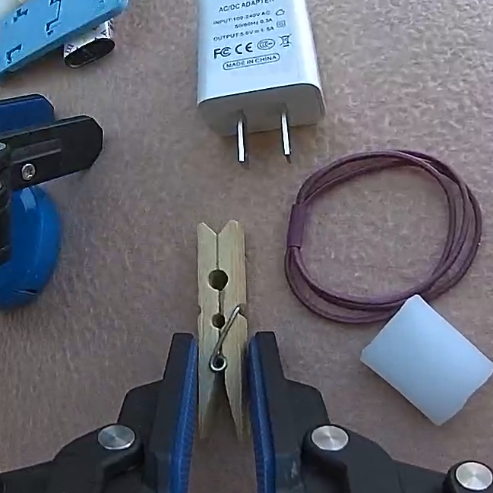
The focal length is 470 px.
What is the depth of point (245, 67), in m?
0.127
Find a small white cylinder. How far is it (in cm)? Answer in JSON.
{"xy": [419, 352], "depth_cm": 10.4}
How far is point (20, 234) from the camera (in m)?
0.148
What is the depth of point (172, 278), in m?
0.142
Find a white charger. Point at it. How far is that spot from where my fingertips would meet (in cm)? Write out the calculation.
Where the fingertips would meet: at (225, 355), depth: about 12.9 cm
White charger: at (259, 77), depth: about 12.5 cm
Ahead = object depth - fingertip depth = 12.5 - 12.9 = -0.4 cm
Right of the fingertips: about 0.9 cm
Down from the fingertips: about -7.7 cm
Distance = sqrt(ahead^2 + right^2 + down^2) = sqrt((-0.4)^2 + 0.9^2 + (-7.7)^2) = 7.8 cm
